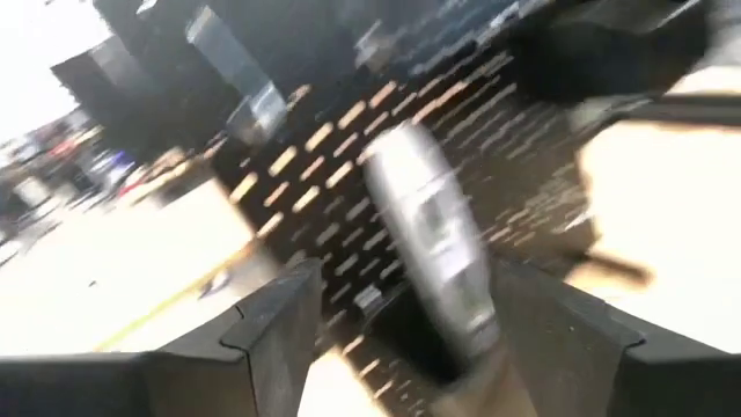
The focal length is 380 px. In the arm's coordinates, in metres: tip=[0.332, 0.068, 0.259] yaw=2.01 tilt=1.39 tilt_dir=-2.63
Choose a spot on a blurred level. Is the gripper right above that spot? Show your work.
Blurred level: pixel (428, 233)
Where the gripper would land: below the image
Offset right in the image ≈ 0.001 m
Offset up in the image ≈ 0.113 m
Image right, in the arm's axes = (cos(yaw), sin(yaw)) = (cos(2.01), sin(2.01)) = (-0.425, 0.905)
Image up, in the arm's axes = (-sin(yaw), cos(yaw)) = (-0.905, -0.425)
Move = offset right * image right + offset up * image up = 0.001 * (-0.425, 0.905) + 0.113 * (-0.905, -0.425) = (-0.103, -0.047) m
Goal = tip + move = (0.332, 0.068) + (-0.103, -0.047) = (0.229, 0.021) m
Length of the move = sqrt((-0.103)^2 + (-0.047)^2) = 0.113 m
Lined up (within 0.02 m)? 0.113 >= 0.02, so no
